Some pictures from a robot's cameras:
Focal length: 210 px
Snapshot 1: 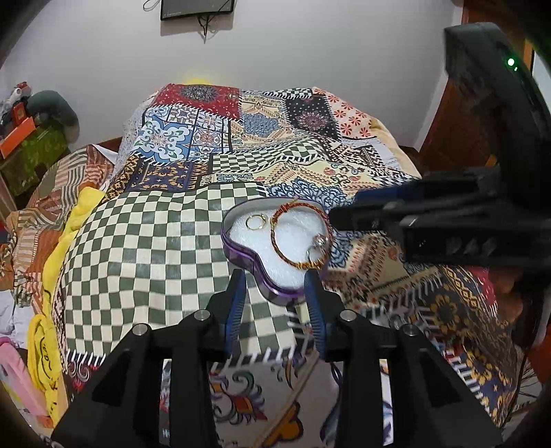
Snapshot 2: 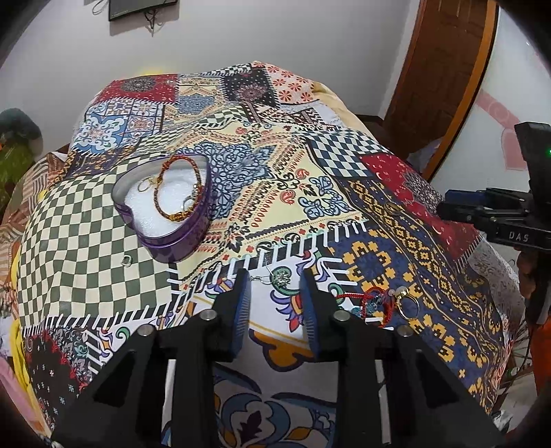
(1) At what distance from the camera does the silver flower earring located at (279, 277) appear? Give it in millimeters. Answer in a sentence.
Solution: From where the picture was taken, the silver flower earring located at (279, 277) is about 131 mm away.
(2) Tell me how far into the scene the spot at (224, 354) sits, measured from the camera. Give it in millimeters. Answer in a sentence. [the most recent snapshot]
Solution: The spot at (224, 354) lies at roughly 63 mm from the camera.
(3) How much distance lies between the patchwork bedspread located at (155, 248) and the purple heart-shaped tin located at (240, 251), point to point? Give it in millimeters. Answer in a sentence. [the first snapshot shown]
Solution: The purple heart-shaped tin located at (240, 251) lies at a distance from the patchwork bedspread located at (155, 248) of about 87 mm.
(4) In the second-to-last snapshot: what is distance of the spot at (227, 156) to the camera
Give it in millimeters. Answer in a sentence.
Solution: From the lens, the spot at (227, 156) is about 374 mm away.
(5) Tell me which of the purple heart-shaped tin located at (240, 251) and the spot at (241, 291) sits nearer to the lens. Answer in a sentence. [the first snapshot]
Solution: Comparing the purple heart-shaped tin located at (240, 251) and the spot at (241, 291), the smaller distance from the camera belongs to the spot at (241, 291).
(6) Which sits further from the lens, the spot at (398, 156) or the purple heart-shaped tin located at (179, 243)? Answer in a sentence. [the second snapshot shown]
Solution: For the purple heart-shaped tin located at (179, 243) versus the spot at (398, 156), the deeper object is the spot at (398, 156).
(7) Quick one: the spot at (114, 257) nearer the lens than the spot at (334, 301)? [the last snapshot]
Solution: no
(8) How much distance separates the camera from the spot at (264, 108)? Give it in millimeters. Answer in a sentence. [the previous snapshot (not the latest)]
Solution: Looking through the camera, the spot at (264, 108) is about 571 mm away.
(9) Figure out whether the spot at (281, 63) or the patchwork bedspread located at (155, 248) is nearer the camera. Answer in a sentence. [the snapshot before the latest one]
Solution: Weighing the patchwork bedspread located at (155, 248) against the spot at (281, 63) for camera distance, the nearer is the patchwork bedspread located at (155, 248).
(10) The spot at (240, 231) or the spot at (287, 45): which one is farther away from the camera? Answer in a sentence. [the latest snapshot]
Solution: Seen from the camera, of the spot at (240, 231) and the spot at (287, 45) the further one is the spot at (287, 45).
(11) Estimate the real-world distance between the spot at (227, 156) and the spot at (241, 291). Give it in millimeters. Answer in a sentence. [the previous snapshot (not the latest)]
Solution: The straight-line distance between the spot at (227, 156) and the spot at (241, 291) is 322 mm.
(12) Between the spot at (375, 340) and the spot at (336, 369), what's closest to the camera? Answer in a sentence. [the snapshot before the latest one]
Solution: Weighing the spot at (375, 340) against the spot at (336, 369) for camera distance, the nearer is the spot at (375, 340).
